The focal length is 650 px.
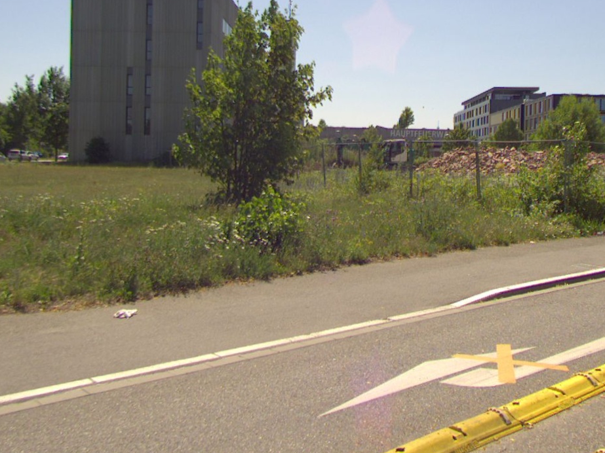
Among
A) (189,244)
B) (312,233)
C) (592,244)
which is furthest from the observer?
(592,244)

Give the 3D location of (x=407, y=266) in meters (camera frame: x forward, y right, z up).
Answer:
(9.08, 1.46, -0.53)

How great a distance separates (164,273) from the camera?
7.53 metres

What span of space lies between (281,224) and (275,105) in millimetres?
7948

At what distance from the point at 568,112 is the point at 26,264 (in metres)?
69.6

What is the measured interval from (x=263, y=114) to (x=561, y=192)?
7266mm

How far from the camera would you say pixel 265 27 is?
1587cm

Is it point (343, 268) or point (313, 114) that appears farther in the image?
point (313, 114)

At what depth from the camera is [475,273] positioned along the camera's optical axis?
8623 mm

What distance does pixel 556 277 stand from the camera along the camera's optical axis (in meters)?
8.43

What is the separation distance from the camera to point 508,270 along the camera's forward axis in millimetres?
8920

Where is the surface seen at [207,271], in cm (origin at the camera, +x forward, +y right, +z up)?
(779, -111, -51)

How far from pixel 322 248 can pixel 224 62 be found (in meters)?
8.26

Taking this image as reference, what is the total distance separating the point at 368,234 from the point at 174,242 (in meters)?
3.60

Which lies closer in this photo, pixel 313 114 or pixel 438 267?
pixel 438 267

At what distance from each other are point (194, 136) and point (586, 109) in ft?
205

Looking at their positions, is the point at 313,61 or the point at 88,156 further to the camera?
the point at 88,156

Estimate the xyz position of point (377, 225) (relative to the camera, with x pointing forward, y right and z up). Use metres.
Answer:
(11.20, 1.31, 0.03)

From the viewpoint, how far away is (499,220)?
12225 mm

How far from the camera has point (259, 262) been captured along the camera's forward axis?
8.28 meters

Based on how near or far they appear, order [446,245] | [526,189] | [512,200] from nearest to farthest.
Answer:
[446,245] < [526,189] < [512,200]

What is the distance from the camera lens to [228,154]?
15.8 meters

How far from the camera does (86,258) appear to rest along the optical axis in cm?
807
